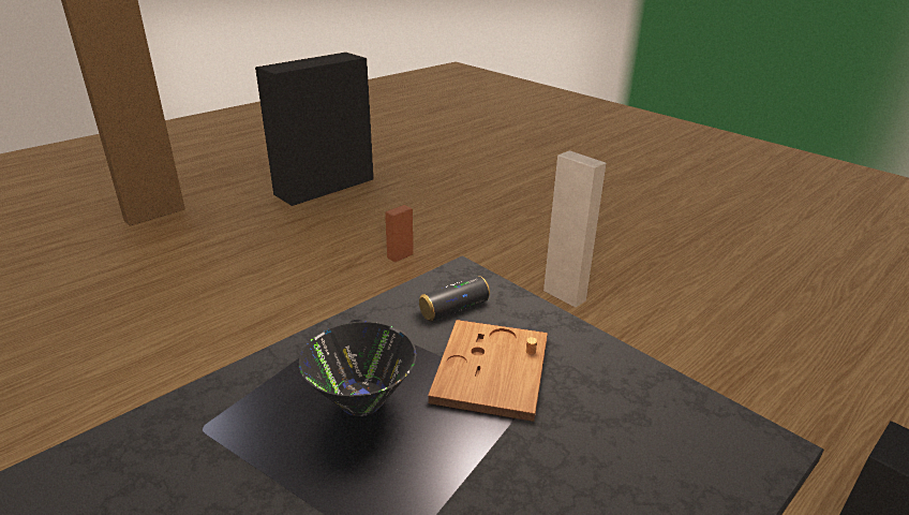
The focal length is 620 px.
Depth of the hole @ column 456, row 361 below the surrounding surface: 0.003 m
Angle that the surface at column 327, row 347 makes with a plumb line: 30°
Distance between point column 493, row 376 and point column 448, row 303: 0.194 m
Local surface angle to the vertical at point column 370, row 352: 31°
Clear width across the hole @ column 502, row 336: 0.049 m
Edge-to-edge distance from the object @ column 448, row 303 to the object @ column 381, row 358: 0.150 m
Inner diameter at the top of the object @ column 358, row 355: 0.171 m
